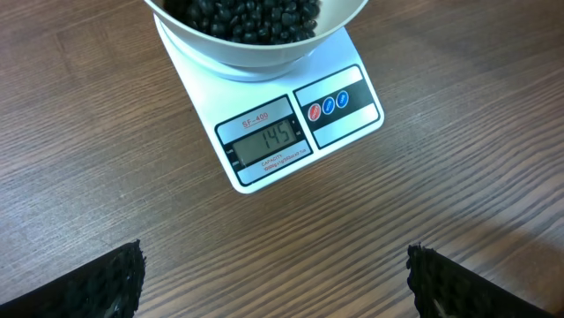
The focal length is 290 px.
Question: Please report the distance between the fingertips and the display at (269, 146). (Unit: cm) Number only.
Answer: 15.3

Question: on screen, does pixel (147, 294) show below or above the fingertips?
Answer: below

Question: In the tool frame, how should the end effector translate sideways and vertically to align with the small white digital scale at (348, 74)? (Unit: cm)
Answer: 5.9 to the right, 2.8 up

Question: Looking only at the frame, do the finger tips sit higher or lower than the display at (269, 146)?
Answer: lower

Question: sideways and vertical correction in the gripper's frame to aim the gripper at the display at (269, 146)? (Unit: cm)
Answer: 1.1 to the left, 2.4 down

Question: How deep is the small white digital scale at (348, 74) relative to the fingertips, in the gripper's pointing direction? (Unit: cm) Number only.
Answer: 19.2

